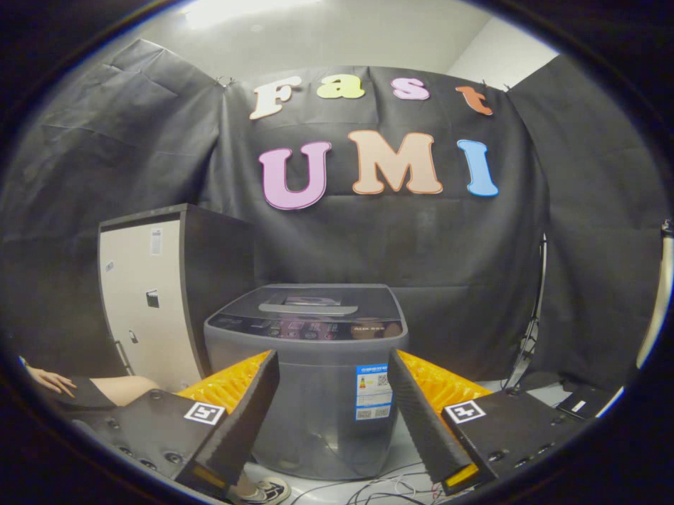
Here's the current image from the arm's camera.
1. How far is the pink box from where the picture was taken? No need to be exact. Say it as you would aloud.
not in view
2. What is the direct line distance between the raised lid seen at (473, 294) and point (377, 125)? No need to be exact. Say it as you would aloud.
can't see any raised lid
